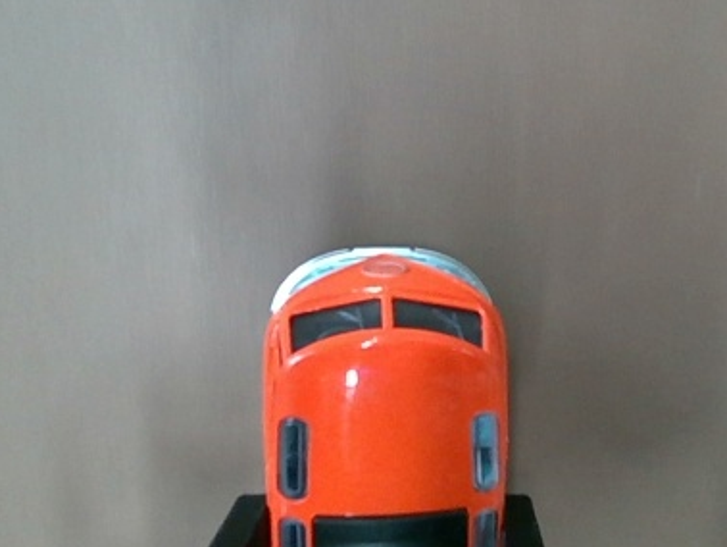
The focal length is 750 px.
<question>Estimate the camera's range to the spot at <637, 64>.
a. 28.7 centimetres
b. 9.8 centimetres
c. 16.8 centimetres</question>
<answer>c</answer>
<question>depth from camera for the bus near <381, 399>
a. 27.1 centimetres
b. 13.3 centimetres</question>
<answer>b</answer>
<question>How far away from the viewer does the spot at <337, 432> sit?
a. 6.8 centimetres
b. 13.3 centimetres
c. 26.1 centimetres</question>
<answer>b</answer>
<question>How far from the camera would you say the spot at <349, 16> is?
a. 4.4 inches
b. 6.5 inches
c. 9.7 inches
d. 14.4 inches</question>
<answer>b</answer>
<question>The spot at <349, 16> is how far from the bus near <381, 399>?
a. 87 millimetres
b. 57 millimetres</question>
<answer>a</answer>
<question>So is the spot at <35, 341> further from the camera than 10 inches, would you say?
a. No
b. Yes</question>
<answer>a</answer>
